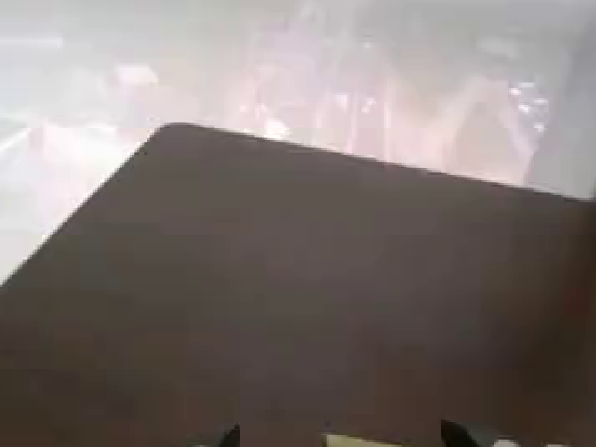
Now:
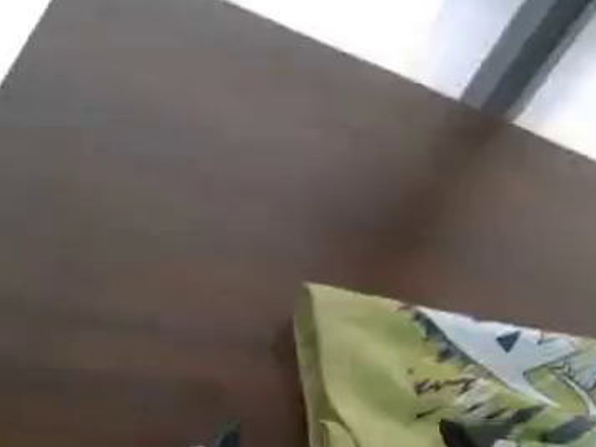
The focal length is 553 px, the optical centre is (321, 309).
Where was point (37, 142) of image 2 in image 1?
[54, 296]
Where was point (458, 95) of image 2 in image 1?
[588, 197]
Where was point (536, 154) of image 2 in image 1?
out of view
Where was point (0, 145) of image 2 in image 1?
[15, 303]
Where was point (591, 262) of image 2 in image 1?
out of view
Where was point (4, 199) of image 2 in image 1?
out of view
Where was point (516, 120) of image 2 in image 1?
out of view
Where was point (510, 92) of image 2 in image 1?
out of view
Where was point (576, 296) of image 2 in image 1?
out of view
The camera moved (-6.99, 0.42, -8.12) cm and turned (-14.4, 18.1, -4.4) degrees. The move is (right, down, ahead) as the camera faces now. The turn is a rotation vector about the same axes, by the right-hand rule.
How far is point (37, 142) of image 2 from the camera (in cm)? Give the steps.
Same point in image 1: (54, 296)
Lens distortion: small
Corrected for the turn = (54, 296) rotated by (14.4, -18.1, 4.4) degrees = (-226, 94)
Shift in x = -226 − 37 = -263 px
Pixels from centre = -226 − 321 = -547 px
Depth = (focal length × move right − pixels from centre × move ahead) ÷ shift = (553 × (-6.99) − (-547) × (-8.12)) ÷ (-263) = (-3865.47 − 4441.64) ÷ (-263) = -8307.11 ÷ (-263) = 31.6 cm
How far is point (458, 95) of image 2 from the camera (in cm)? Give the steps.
Same point in image 1: (588, 197)
Lens distortion: small
Corrected for the turn = (588, 197) rotated by (14.4, -18.1, 4.4) degrees = (420, 75)
Shift in x = 420 − 458 = -38 px
Pixels from centre = 420 − 321 = 99 px
Depth = (focal length × move right − pixels from centre × move ahead) ÷ shift = (553 × (-6.99) − 99 × (-8.12)) ÷ (-38) = (-3865.47 − (-803.88)) ÷ (-38) = -3061.59 ÷ (-38) = 80.6 cm
